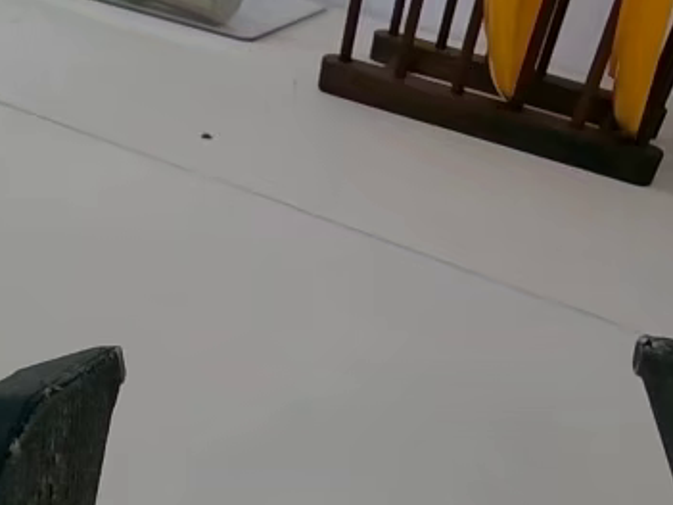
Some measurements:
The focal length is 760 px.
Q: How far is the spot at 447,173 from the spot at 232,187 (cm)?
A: About 12.1 cm apart.
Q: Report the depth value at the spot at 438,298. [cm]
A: It's 28.9 cm away.
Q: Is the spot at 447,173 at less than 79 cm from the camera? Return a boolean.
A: true
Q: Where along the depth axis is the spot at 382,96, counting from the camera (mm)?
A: 463 mm, roughly.
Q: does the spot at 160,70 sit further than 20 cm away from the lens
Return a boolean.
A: true
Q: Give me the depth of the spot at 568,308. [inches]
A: Estimated at 11.9 in.
